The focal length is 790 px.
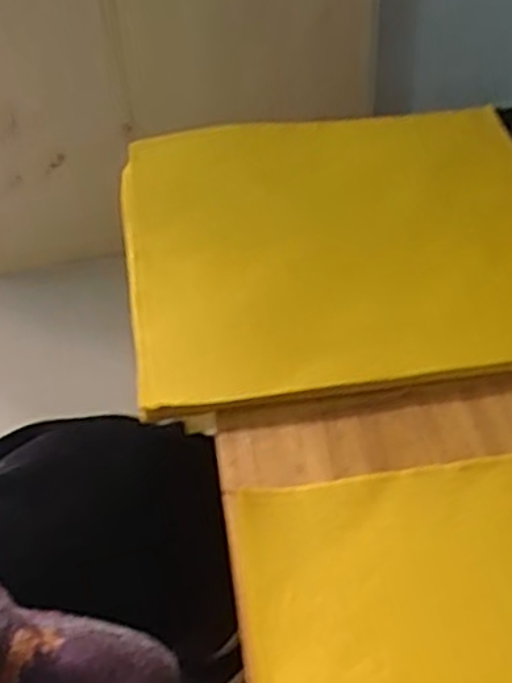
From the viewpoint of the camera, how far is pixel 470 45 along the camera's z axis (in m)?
1.310

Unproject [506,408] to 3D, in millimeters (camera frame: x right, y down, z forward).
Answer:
(159, 43, 489)

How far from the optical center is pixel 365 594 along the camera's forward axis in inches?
15.95

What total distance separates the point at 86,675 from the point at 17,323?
41.22 inches

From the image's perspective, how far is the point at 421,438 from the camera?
47.7 cm

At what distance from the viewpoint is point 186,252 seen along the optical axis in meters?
0.562

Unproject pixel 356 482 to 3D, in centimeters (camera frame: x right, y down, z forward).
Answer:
(5.8, 8.1, 44.7)

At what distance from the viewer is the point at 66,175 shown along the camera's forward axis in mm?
1163

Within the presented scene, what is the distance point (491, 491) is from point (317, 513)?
0.101 m

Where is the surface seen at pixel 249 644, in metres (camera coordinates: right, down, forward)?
(-0.003, 0.150, 0.393)

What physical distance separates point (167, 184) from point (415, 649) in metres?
0.388

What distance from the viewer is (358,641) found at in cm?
38.7

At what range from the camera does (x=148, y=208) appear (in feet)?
1.974

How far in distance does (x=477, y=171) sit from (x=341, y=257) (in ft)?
0.513

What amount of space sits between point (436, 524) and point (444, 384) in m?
0.098

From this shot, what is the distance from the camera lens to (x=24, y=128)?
111.3 centimetres

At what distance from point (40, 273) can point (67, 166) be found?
19.7cm

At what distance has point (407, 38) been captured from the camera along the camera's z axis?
129.4cm
